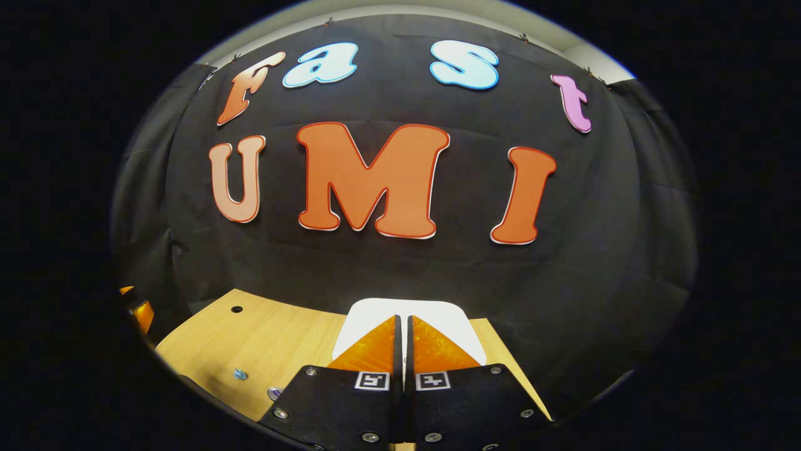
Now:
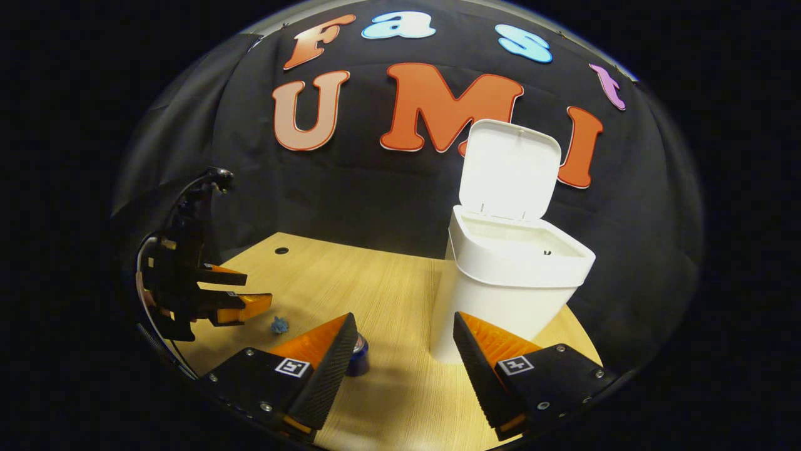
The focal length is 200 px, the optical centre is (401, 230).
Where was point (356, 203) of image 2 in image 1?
[290, 272]
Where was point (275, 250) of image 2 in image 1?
[231, 309]
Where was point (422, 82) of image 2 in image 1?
[331, 149]
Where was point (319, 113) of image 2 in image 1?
[244, 184]
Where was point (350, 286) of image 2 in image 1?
[294, 345]
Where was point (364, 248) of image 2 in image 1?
[307, 310]
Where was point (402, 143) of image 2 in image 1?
[319, 223]
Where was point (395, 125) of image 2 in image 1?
[309, 203]
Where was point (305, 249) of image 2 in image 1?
[257, 308]
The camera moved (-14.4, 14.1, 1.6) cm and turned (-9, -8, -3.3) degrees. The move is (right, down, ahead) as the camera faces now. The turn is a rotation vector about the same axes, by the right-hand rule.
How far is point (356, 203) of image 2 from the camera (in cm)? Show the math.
Same point in image 1: (290, 272)
Lens distortion: too large to triangulate
Depth ≈ 61.9 cm
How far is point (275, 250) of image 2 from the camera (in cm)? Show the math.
Same point in image 1: (231, 309)
Lens distortion: too large to triangulate
Depth ≈ 64.6 cm
